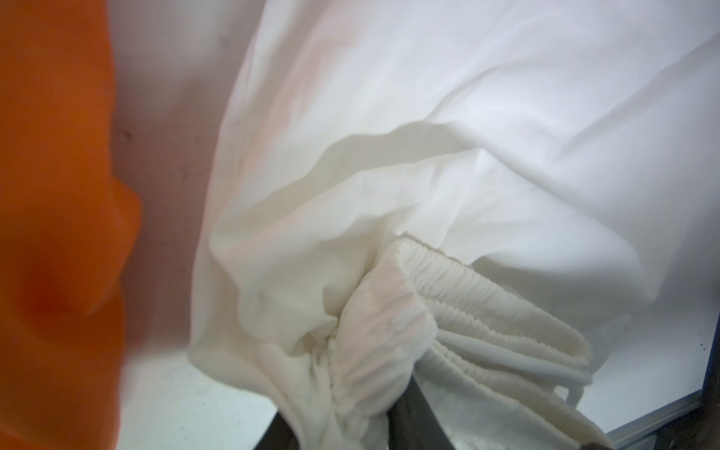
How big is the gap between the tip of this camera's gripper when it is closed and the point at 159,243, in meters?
0.086

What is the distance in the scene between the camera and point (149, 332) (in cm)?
10.2

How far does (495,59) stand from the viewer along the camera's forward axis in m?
0.104

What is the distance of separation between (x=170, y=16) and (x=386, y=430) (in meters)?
0.133

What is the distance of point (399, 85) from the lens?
90mm

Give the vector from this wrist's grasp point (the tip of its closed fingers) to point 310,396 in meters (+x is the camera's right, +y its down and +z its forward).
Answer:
(-0.014, -0.003, -0.023)

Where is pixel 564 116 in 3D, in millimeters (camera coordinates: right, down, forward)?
(106, -50, 128)

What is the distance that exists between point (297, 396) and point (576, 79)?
0.179 m

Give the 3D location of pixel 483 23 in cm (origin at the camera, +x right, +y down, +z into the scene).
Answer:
(4.9, -7.2, 9.8)

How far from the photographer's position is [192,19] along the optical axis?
0.268 ft

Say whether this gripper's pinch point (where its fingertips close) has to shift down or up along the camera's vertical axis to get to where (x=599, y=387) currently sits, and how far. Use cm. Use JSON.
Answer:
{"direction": "down", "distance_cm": 7.8}

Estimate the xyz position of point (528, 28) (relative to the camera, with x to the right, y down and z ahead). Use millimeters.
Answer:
(73, -78, 107)

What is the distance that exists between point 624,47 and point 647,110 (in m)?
0.041

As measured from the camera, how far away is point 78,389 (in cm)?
6.3

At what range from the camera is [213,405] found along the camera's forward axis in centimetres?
11.6

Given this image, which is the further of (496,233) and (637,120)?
(637,120)

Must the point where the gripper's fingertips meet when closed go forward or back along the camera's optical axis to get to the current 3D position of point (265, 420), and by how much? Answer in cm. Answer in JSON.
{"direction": "forward", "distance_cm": 3.0}

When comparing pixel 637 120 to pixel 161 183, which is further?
pixel 637 120

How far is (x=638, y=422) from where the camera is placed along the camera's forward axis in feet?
0.790

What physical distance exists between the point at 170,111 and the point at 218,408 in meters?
0.121

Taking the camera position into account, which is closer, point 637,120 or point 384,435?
point 384,435

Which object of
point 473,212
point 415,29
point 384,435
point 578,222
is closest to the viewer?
point 384,435

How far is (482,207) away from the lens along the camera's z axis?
114 mm

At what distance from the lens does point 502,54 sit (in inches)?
4.13

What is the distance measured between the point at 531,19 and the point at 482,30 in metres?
0.029

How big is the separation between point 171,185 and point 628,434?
411mm

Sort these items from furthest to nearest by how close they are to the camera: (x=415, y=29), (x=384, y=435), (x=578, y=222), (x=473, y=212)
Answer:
(x=578, y=222)
(x=473, y=212)
(x=415, y=29)
(x=384, y=435)
